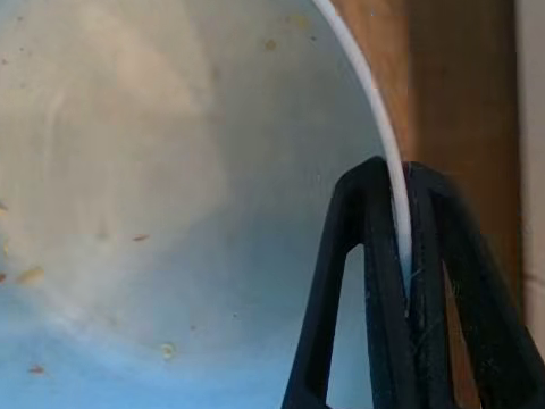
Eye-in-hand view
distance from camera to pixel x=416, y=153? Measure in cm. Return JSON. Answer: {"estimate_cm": 66.3}
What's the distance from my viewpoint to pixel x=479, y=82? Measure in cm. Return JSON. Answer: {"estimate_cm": 66.7}
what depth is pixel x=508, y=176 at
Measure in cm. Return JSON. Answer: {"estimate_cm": 68.6}
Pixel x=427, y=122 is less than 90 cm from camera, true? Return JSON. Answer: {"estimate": true}
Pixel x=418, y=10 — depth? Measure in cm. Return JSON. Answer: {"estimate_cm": 63.3}
